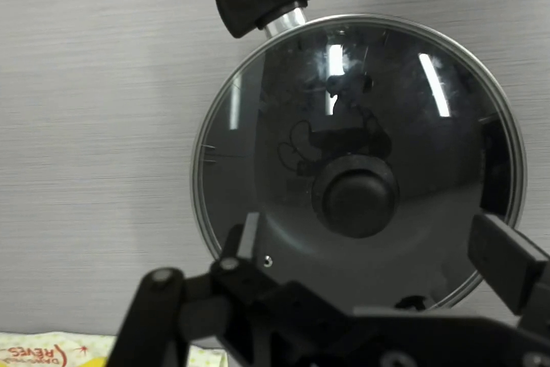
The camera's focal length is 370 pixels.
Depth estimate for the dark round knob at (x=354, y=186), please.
Looks like 9.4 inches.
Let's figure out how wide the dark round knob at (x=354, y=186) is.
Looks like 2.2 inches.
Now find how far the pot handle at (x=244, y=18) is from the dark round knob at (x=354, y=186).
Roughly 5.8 inches.
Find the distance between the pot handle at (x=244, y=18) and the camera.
About 10.7 inches from the camera.
